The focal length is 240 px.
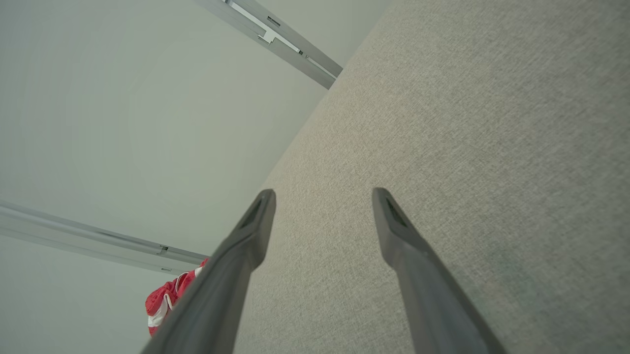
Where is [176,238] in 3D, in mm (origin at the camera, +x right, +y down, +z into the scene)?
(-613, 278, 1067)

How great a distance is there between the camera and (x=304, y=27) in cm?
64.2

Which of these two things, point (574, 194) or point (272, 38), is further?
point (272, 38)

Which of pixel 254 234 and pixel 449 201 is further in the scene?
pixel 449 201

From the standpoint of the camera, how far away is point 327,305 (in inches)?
8.41

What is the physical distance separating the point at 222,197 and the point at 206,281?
0.957 meters

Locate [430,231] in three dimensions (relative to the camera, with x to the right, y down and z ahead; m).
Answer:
(0.076, 0.037, 0.158)

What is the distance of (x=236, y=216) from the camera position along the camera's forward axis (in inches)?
40.20

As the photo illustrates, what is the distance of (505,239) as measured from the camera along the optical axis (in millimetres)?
125

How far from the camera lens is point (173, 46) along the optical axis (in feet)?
2.098

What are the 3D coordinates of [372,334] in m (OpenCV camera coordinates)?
(0.041, 0.112, 0.170)

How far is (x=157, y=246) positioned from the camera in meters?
1.076

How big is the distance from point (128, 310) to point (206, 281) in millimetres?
1355

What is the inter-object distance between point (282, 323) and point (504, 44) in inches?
12.37

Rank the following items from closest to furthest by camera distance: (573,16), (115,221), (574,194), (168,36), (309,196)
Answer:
(574,194) → (573,16) → (309,196) → (168,36) → (115,221)

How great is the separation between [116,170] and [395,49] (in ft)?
3.206

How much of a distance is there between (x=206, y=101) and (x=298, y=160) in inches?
19.70

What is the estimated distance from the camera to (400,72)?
24.8cm

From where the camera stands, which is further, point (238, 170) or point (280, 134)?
point (238, 170)

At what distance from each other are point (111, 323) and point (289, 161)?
119.7cm

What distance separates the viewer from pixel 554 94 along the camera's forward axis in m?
0.126

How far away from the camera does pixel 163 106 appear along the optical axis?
28.68 inches

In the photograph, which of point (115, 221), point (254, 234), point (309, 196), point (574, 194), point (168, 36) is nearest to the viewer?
point (254, 234)
